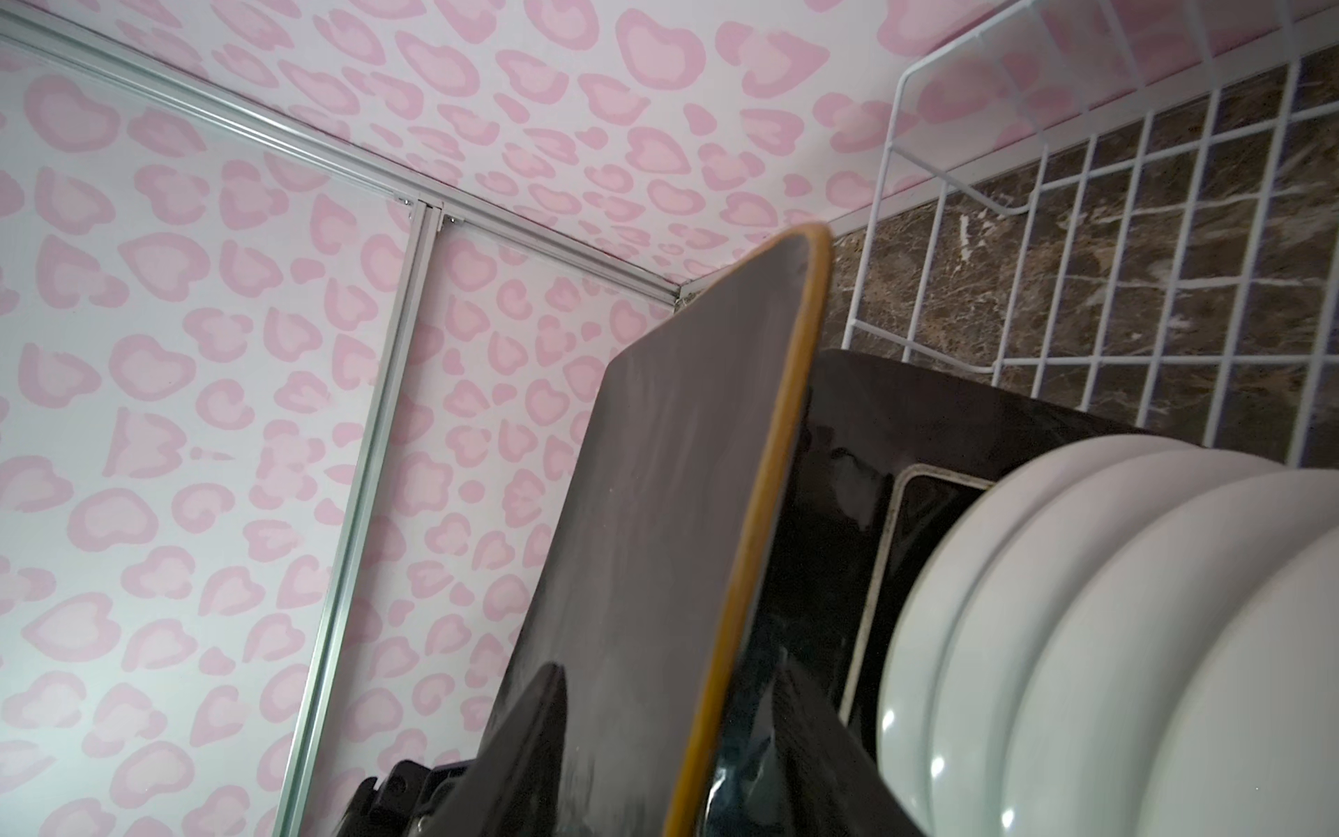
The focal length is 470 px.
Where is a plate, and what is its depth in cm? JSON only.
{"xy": [1099, 513], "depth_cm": 15.3}
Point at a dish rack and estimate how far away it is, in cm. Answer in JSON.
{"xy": [1201, 341], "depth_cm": 25.0}
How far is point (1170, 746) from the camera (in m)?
0.11
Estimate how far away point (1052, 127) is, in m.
0.34
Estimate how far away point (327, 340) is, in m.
0.63
